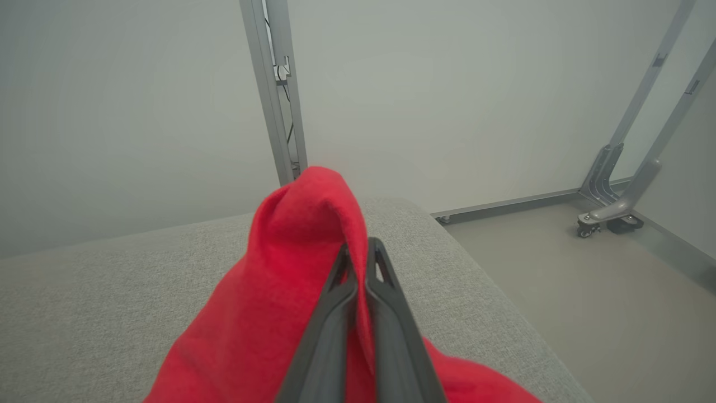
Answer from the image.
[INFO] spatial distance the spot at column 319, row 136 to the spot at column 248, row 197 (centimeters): 20.4
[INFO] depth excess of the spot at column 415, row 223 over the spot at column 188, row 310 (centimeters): 11.7
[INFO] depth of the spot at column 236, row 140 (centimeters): 52.7
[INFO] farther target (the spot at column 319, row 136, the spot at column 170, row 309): spot at column 319, row 136
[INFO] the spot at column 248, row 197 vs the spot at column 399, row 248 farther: spot at column 248, row 197
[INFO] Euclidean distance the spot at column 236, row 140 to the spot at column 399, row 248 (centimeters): 40.4
